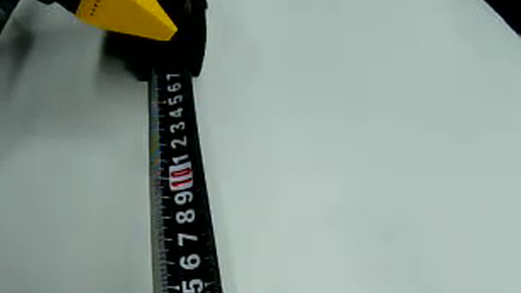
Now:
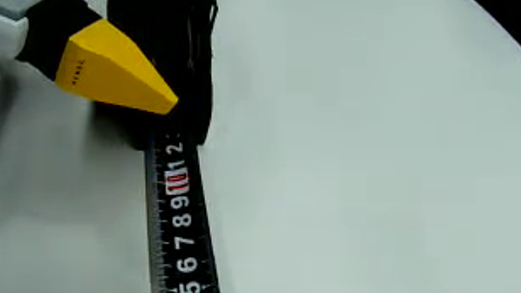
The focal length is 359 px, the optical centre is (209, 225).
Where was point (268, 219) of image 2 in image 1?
[257, 137]
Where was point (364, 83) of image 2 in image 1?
[348, 39]
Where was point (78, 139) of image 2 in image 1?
[91, 79]
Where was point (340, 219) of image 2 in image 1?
[323, 140]
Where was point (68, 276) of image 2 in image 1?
[77, 185]
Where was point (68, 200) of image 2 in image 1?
[80, 125]
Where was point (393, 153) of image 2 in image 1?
[372, 93]
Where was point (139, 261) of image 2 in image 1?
[142, 170]
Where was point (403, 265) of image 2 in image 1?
[382, 182]
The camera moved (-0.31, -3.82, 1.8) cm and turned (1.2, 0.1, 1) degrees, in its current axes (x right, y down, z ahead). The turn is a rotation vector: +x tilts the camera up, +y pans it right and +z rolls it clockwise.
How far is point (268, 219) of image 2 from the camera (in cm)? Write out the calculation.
Match in image 1: (257, 137)
Lens distortion: small
With the camera's turn undone = (257, 137) rotated by (-1.2, -0.1, -1) degrees = (255, 144)
Shift in y = 144 − 219 = -75 px
Pixels from centre = 144 − 225 = -81 px
Depth = (focal length × move down − pixels from centre × move ahead) / shift = (359 × (-3.82) − (-81) × 1.8) / (-75) = (-1371.38 − (-145.8)) / (-75) = -1225.58 / (-75) = 16.3 cm
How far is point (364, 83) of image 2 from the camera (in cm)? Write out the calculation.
Match in image 1: (348, 39)
Lens distortion: too large to triangulate
Depth by eye ≈ 19.6 cm
